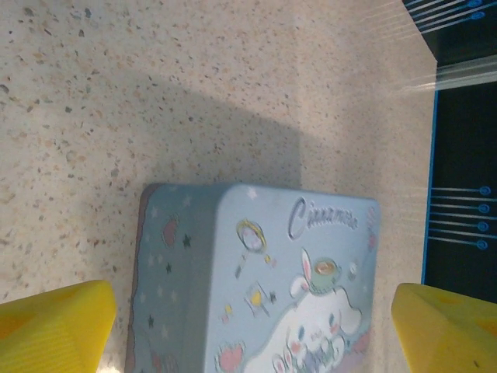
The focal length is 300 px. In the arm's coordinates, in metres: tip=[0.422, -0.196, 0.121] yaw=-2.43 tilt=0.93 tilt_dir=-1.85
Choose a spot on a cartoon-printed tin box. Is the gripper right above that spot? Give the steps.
Cartoon-printed tin box: pixel (254, 279)
Spot straight below the gripper: (107, 245)
Gap right in the picture ≈ 0.038 m
Gap up in the picture ≈ -0.011 m
Picture right, in the arm's axes = (cos(yaw), sin(yaw)) = (cos(-2.43), sin(-2.43)) = (-0.757, -0.653)
Picture up, in the arm's axes = (-sin(yaw), cos(yaw)) = (0.653, -0.757)
Move = gap right · picture right + gap up · picture up = 0.038 · (-0.757, -0.653) + (-0.011) · (0.653, -0.757) = (-0.036, -0.016) m
Goal = tip + move = (0.422, -0.196) + (-0.036, -0.016) = (0.386, -0.212) m
Length of the move = √((-0.036)² + (-0.016)²) = 0.039 m
Lined up (within 0.02 m)? 0.039 ≥ 0.02, so no
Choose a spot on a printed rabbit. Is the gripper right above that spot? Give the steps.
Printed rabbit: pixel (306, 343)
Spot straight below the gripper: (107, 245)
Gap right in the picture ≈ 0.086 m
Gap up in the picture ≈ -0.061 m
Picture right, in the arm's axes = (cos(yaw), sin(yaw)) = (cos(-2.43), sin(-2.43)) = (-0.757, -0.653)
Picture up, in the arm's axes = (-sin(yaw), cos(yaw)) = (0.653, -0.757)
Move = gap right · picture right + gap up · picture up = 0.086 · (-0.757, -0.653) + (-0.061) · (0.653, -0.757) = (-0.105, -0.010) m
Goal = tip + move = (0.422, -0.196) + (-0.105, -0.010) = (0.317, -0.206) m
Length of the move = √((-0.105)² + (-0.010)²) = 0.105 m
Lined up (within 0.02 m)? 0.105 ≥ 0.02, so no
